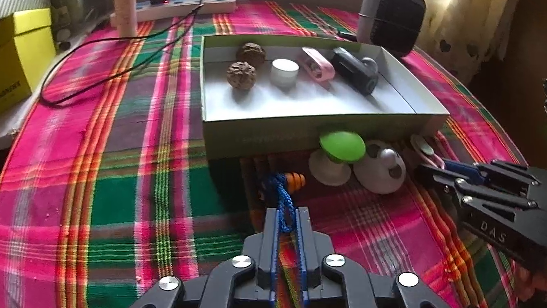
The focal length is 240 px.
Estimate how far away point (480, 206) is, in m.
0.106
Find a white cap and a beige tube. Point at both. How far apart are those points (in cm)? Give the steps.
White cap: at (284, 71), depth ≈ 22.3 cm
Beige tube: at (121, 5), depth ≈ 23.4 cm
Difference in the image plane ≈ 28.1 cm
Depth difference = 23.4 - 22.3 = 1.1 cm
Total distance = √(difference in the image plane² + depth difference²) = √(28.1² + 1.1²) = 28.1 cm
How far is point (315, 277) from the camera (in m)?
0.073
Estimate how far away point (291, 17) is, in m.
0.427
